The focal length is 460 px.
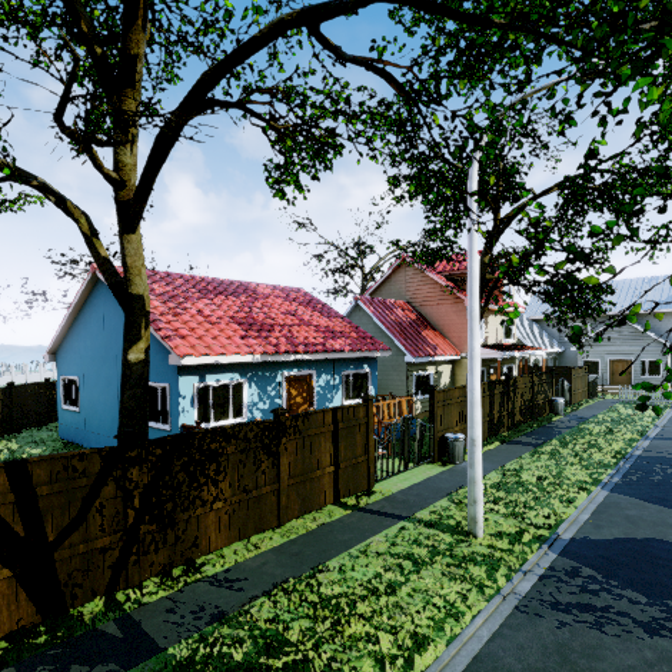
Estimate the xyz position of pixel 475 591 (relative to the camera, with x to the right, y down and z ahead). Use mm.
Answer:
(2313, 4268, 7444)

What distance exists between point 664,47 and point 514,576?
7.73 metres

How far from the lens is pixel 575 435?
19.9 metres

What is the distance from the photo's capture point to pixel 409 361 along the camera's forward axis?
22883 mm

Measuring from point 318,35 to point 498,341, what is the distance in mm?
26603

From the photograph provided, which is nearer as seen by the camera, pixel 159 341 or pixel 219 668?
pixel 219 668

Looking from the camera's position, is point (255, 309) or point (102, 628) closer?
point (102, 628)

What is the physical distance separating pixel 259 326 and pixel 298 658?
12085 mm

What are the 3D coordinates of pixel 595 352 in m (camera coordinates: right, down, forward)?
(20.92, 1.46, 37.37)

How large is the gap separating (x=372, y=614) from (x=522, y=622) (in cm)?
223

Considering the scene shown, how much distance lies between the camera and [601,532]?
9869 millimetres

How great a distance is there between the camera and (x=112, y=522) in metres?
7.21

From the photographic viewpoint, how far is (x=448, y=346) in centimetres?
2640

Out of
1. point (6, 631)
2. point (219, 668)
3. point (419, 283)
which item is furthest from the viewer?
point (419, 283)

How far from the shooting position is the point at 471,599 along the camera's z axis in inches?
284

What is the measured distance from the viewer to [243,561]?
27.5 feet

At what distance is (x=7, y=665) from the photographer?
557cm

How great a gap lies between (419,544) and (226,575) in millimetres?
3828

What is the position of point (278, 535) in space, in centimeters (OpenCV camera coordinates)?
(-124, 428, 953)

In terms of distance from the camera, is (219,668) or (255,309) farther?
(255,309)

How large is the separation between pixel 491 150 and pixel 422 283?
21.6 meters

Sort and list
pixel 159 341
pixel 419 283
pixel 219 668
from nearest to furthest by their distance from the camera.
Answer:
pixel 219 668 < pixel 159 341 < pixel 419 283

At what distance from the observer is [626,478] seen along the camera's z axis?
45.6 ft
